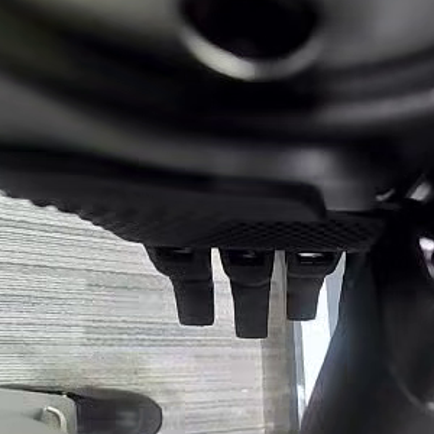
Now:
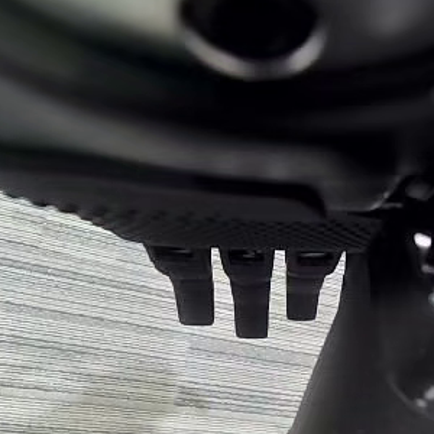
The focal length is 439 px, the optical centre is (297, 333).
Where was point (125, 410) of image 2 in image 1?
[30, 356]
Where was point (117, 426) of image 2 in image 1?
[24, 373]
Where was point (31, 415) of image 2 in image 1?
out of view
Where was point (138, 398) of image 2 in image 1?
[42, 343]
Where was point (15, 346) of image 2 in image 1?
out of view
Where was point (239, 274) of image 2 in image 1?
on the gripper
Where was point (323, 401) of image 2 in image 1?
on the gripper
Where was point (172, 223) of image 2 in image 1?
on the gripper
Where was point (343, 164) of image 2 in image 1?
on the gripper
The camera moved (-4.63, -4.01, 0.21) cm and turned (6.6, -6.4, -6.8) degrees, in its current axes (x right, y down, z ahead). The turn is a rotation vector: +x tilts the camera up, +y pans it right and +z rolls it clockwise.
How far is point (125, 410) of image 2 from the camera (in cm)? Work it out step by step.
Match in image 1: (30, 356)
Lens distortion: small
Corrected for the turn = (30, 356) rotated by (-6.6, 6.4, 6.8) degrees = (88, 377)
Parallax in x = 88 - 125 = -37 px
Pixels from centre = 88 - 297 = -209 px
Depth = (focal length * move right - pixels from centre * move ahead) / parallax = (439 * (-4.63) - (-209) * 0.21) / (-37) = (-2032.57 - (-43.89)) / (-37) = -1988.68 / (-37) = 53.7 cm
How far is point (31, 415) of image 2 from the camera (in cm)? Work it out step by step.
Match in image 1: out of view, so can't triangulate
Estimated depth: about 51.3 cm
